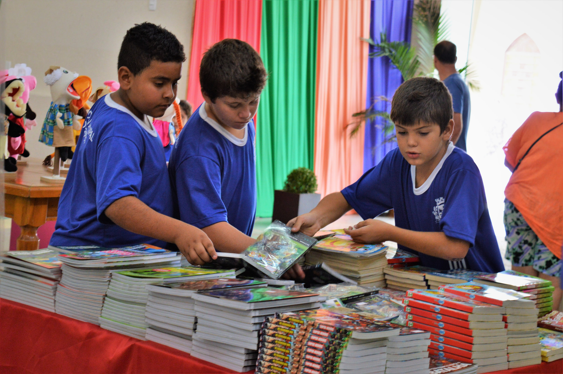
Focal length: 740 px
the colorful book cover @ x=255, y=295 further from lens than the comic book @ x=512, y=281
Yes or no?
no
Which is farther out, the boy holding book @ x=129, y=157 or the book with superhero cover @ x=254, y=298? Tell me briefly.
The boy holding book sits farther back.
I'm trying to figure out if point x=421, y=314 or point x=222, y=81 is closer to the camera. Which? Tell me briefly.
Pretty sure it's point x=421, y=314.
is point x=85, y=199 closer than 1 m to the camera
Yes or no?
no
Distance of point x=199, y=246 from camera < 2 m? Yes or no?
yes
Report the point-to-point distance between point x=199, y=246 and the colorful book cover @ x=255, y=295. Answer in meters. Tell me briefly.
I'd say 0.26 m.
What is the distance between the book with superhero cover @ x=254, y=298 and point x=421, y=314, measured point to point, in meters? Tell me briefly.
I'd say 0.35 m.
